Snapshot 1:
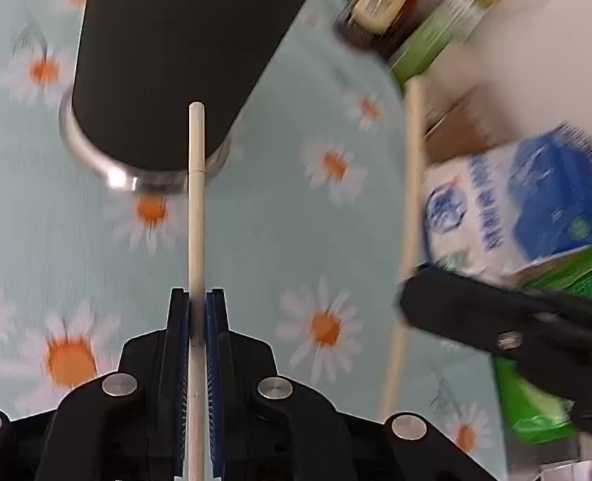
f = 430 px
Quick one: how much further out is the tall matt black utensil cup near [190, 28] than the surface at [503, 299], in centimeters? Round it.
3
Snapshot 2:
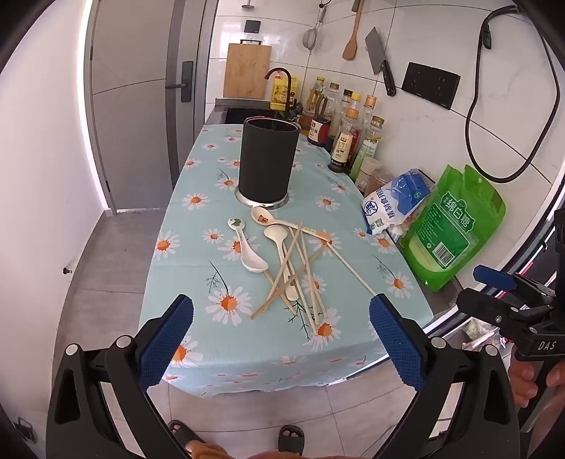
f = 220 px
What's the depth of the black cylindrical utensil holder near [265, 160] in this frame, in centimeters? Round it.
37
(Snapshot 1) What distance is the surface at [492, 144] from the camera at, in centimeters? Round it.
35
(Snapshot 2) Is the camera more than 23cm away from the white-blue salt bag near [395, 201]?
yes
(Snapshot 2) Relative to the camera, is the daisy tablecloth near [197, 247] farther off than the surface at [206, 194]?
no
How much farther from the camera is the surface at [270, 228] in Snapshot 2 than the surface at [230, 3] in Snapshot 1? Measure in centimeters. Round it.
24
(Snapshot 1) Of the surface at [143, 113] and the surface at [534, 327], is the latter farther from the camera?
no
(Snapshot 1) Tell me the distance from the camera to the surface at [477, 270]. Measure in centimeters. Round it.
34
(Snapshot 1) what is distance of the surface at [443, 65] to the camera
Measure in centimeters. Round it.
37
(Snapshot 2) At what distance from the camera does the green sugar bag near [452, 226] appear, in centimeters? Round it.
31
